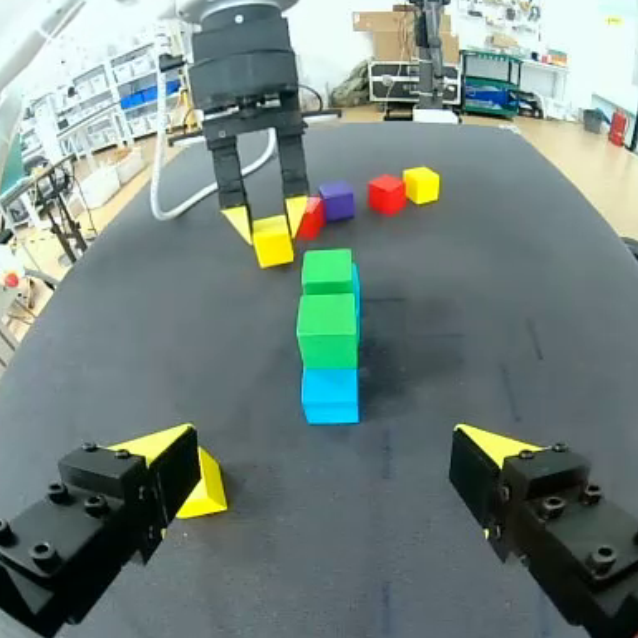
**Does the width of the green cube @ [328, 335] exceed 70 millimetres? Write 1 for yes and 0 for no.**
0

**What's the camera's distance to the purple cube @ [335, 194]?**
About 339 millimetres.

**How far apart are the purple cube @ [335, 194] and the green cube @ [328, 335] in real space, point to point?**
Around 208 millimetres.

